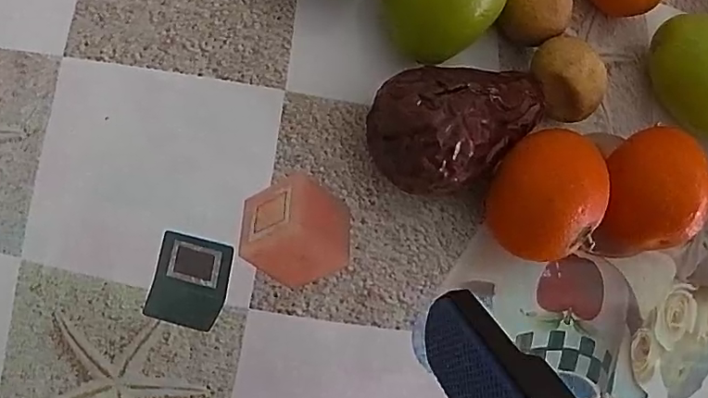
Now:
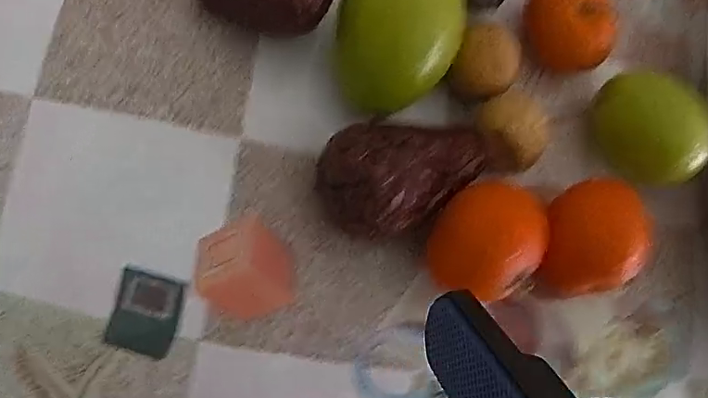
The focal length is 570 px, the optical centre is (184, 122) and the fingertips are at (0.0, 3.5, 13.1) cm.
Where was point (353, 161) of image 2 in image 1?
[407, 110]
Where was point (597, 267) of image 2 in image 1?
[663, 221]
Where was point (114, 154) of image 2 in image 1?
[150, 112]
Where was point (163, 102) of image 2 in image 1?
[200, 56]
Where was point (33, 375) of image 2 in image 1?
[71, 351]
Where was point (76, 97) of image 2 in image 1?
[107, 55]
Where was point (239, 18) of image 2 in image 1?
out of view
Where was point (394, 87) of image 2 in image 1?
[446, 30]
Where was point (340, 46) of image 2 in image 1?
out of view
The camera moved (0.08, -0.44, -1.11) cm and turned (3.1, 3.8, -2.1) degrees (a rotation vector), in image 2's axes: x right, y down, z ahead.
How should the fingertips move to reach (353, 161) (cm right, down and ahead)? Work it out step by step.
In image 1: (407, 110)
Lens distortion: too large to triangulate
Estimated depth ≈ 14.8 cm
Right of the camera = (x − centre x) × depth ÷ focal length = (353 − 184) × 14.8 ÷ 570 = 4.4 cm
Down from the camera = (y − centre y) × depth ÷ focal length = (161 − 122) × 14.8 ÷ 570 = 1.0 cm
From the fingertips = (right, down, depth) − fingertips = (4.4, 1.0, 14.8) − (0.0, 3.5, 13.1) = (4.4, -2.5, 1.7) cm
Between the fingers? no
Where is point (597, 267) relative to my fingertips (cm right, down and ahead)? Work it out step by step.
In image 1: (663, 221)
Lens distortion: too large to triangulate
Estimated depth ≈ 13.6 cm
Right of the camera ≈ 12.6 cm
Down from the camera ≈ 4.4 cm
From the fingertips = (right, down, depth) − fingertips = (12.6, 4.4, 13.6) − (0.0, 3.5, 13.1) = (12.6, 0.9, 0.5) cm
Between the fingers? no
